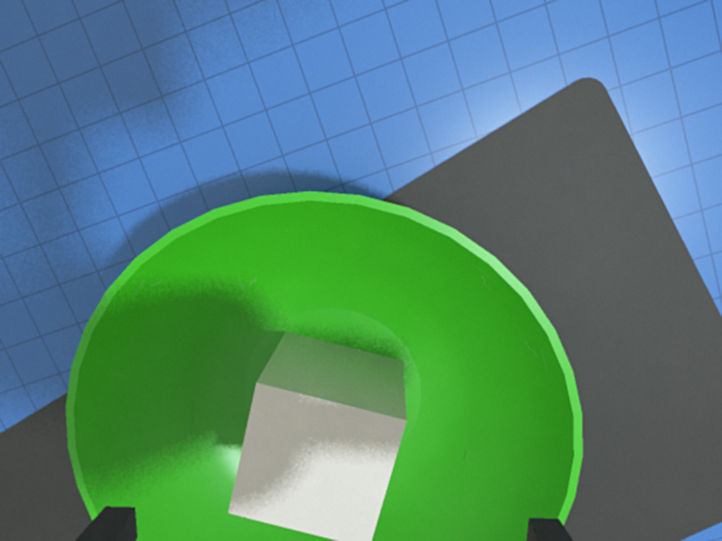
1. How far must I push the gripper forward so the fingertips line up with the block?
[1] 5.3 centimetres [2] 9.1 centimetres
[1]
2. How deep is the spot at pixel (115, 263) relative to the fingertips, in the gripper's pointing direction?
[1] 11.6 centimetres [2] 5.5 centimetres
[1]
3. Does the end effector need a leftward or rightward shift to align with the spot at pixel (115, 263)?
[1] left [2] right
[1]
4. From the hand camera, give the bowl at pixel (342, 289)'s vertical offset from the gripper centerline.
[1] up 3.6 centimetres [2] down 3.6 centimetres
[1]
